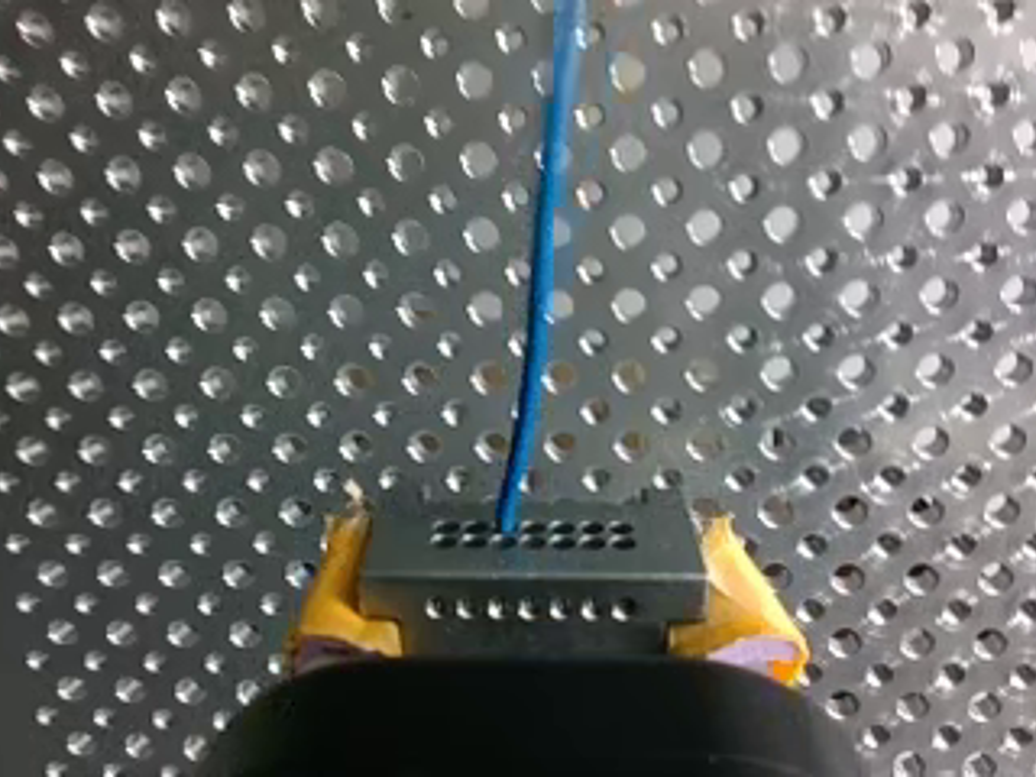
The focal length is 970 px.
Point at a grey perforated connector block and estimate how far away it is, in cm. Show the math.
Pixel: (577, 587)
Endpoints: (363, 577), (703, 573)
Size in pixels = sqrt((703 - 363)^2 + (577 - 573)^2) = 340 px
Physical size: about 3.9 cm
Distance from the camera = focal length * physical size / size in pixels = 970 * 3.9 / 340 = 11.1 cm
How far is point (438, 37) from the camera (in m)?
0.255
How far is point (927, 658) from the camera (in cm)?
28.2
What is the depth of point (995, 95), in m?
0.244
